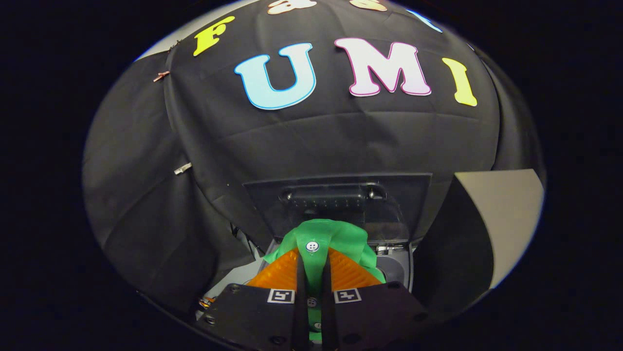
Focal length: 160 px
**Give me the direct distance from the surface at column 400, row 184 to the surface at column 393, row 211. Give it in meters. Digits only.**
0.070

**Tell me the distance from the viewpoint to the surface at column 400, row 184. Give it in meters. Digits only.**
0.253

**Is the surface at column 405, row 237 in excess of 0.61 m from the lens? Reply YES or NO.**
NO

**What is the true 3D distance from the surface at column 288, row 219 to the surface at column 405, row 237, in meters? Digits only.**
0.286

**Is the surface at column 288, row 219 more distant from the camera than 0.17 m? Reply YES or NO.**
YES

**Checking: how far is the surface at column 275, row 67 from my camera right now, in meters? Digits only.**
0.460

